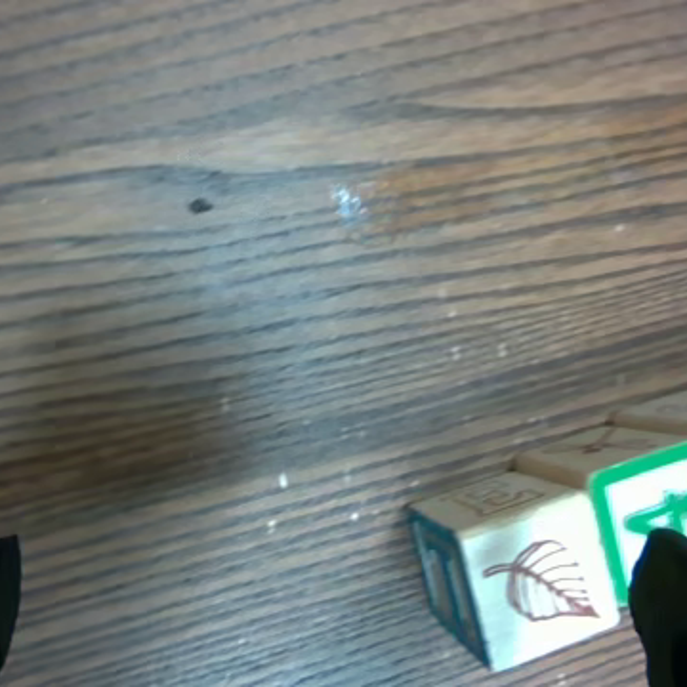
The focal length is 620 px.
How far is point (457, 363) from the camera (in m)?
0.158
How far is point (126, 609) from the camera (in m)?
0.139
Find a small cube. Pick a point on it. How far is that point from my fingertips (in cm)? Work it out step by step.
Where the fingertips would meet: pixel (296, 566), depth: about 9.5 cm
Small cube: pixel (504, 533), depth: about 12.5 cm
Ahead = object depth - fingertip depth = 12.5 - 9.5 = 3.0 cm
Right of the fingertips: about 4.2 cm
Down from the fingertips: about 0.4 cm
Straight-line distance = sqrt(ahead^2 + right^2 + down^2) = sqrt(3.0^2 + 4.2^2 + 0.4^2) = 5.2 cm
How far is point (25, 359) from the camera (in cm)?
13.7
